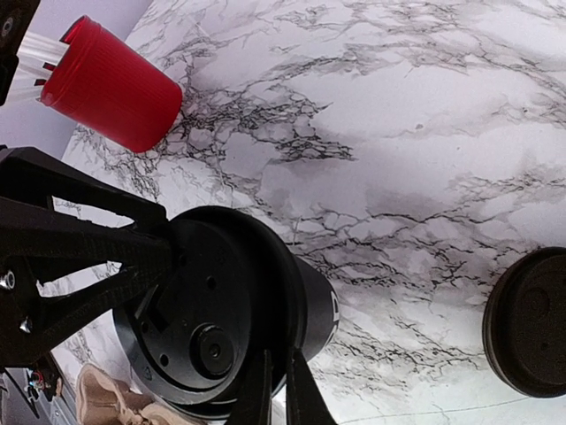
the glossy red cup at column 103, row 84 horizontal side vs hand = left
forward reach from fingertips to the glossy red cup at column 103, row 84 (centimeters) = 22.2
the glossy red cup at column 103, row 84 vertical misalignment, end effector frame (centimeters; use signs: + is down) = -8.9
